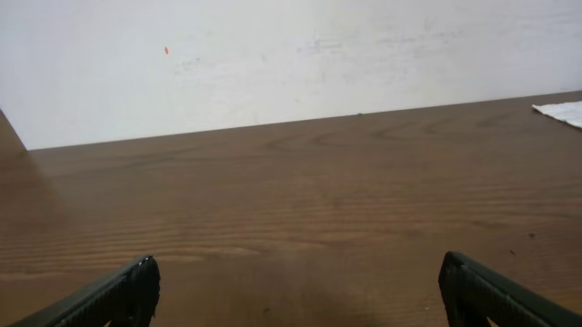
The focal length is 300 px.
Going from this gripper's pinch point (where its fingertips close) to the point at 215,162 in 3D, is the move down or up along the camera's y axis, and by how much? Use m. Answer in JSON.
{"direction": "up", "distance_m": 0.037}

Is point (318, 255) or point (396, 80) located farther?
point (396, 80)

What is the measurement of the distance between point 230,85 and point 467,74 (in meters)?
0.47

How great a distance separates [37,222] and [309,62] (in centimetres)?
49.9

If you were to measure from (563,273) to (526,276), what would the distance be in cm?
3.2

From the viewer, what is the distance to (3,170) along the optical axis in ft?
1.82

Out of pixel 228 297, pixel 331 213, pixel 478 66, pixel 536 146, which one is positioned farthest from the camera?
pixel 478 66

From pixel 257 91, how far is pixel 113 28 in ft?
0.89

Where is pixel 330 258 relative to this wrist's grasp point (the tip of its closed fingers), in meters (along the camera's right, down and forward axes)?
(0.040, 0.065, 0.212)

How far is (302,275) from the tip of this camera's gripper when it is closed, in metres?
0.21

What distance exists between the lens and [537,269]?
0.27 metres

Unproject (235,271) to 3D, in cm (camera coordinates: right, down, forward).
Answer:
(-6.0, 11.1, 30.4)

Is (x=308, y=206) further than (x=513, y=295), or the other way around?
(x=308, y=206)

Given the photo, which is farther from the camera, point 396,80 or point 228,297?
point 396,80

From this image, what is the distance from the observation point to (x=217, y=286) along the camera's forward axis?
290 millimetres

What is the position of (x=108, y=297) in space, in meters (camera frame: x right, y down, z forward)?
(-0.045, 0.032, 0.071)

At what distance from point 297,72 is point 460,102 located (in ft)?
1.15

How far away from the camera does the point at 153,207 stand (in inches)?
16.16

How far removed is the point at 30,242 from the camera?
370mm

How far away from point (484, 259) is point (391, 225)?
0.307 ft

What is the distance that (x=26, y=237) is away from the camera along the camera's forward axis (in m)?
0.38

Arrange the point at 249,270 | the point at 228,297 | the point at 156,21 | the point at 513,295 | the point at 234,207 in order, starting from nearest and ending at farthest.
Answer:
the point at 513,295, the point at 228,297, the point at 249,270, the point at 234,207, the point at 156,21

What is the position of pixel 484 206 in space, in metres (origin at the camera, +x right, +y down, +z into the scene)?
(0.229, 0.051, 0.352)

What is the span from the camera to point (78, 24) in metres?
0.51

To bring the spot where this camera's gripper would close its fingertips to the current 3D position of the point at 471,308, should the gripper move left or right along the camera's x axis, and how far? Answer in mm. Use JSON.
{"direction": "right", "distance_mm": 50}

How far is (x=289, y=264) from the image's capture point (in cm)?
30.5

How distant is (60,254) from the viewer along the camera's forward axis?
34.6 centimetres
